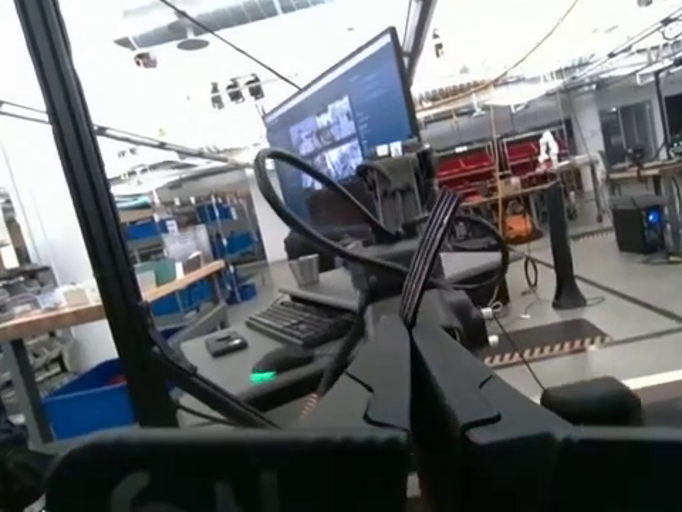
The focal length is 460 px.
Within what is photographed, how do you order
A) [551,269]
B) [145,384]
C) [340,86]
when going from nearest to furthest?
1. [145,384]
2. [340,86]
3. [551,269]

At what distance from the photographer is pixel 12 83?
12.599 ft

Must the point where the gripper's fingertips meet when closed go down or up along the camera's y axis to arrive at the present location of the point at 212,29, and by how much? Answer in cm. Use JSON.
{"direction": "up", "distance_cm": 203.3}

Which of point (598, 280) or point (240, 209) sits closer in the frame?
point (598, 280)

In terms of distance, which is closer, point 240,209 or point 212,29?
point 212,29

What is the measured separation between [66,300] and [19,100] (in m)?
2.577

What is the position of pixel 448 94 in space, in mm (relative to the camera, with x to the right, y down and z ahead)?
(1154, -1729, 4874)

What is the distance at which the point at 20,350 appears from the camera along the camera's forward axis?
2.147 meters

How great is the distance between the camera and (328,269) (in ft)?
4.734

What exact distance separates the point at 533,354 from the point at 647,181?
285.7 centimetres

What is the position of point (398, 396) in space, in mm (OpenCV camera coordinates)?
(8, 20, 66)

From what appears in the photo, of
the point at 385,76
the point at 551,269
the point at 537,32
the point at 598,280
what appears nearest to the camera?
the point at 385,76

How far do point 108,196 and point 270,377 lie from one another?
1.500ft

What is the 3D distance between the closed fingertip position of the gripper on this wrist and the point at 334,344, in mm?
894

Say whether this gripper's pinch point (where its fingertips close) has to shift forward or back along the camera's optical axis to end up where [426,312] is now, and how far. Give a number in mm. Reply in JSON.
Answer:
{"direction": "forward", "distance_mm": 118}

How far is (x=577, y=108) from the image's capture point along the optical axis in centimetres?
483.8

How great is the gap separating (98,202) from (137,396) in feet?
0.780

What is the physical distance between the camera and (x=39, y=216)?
4072 millimetres

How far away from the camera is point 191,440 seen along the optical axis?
0.035m

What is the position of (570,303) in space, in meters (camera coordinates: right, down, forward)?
(1.820, 0.377, 3.548)

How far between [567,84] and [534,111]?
439 millimetres

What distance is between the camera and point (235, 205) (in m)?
5.008

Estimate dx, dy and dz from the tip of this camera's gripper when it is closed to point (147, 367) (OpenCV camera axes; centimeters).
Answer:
(-25.1, 11.7, 46.0)

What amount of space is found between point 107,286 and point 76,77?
25.1 cm

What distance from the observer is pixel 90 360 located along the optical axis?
3732 mm

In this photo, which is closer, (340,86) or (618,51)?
(340,86)

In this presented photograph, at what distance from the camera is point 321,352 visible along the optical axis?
3.107 feet
